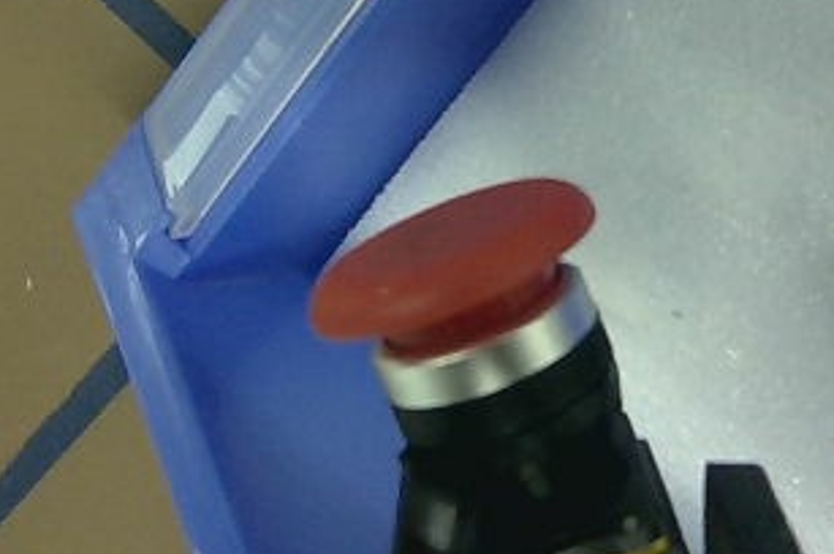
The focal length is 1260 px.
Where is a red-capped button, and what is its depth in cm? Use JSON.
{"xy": [460, 272], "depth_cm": 14.8}
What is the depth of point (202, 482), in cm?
22.3
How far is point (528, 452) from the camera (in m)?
0.144
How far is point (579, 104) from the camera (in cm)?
27.9
